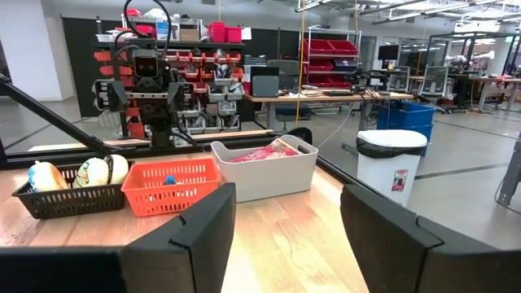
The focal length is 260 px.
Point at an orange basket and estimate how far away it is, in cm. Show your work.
Position in the image: (156, 198)
Edge pixels: (123, 191), (217, 183)
Size in the image = √((217 − 123)² + (191 − 183)²) = 94 px
True size ≈ 14.2 cm
Depth = focal length × true size ÷ size in the image = 260 × 14.2 ÷ 94 = 39.3 cm
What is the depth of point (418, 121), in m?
2.832
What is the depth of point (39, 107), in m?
0.582
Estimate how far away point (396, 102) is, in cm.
290.5
